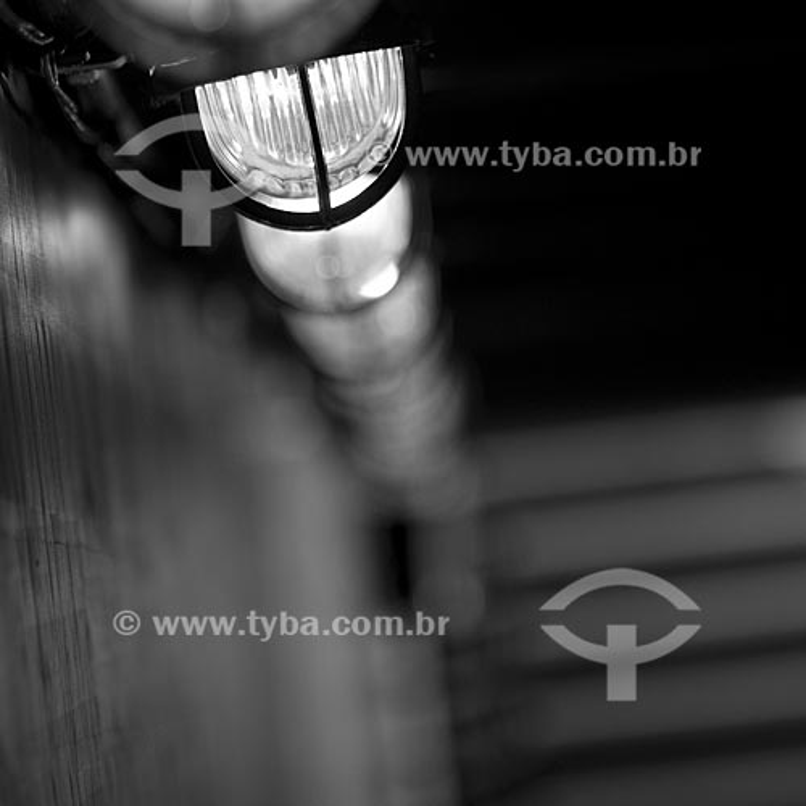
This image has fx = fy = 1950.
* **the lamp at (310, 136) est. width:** 11 centimetres
